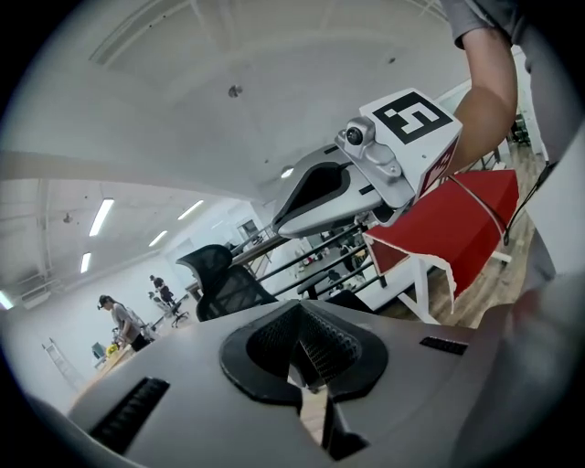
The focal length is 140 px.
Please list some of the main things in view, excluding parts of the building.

Office chair, grippers, red-topped table, people

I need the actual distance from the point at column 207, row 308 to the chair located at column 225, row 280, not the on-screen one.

~0.259 metres

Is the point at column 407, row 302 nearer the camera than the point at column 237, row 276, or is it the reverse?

The point at column 237, row 276

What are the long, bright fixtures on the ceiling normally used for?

They are normally used to illuminate the room.

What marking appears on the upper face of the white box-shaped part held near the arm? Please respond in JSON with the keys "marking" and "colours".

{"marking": "square fiducial marker", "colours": ["black", "white"]}

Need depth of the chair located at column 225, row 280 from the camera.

~0.714 metres

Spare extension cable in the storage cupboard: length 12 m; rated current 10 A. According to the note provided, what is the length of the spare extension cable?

The spare extension cable is 12 m long.

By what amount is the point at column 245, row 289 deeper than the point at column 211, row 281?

~0.220 metres

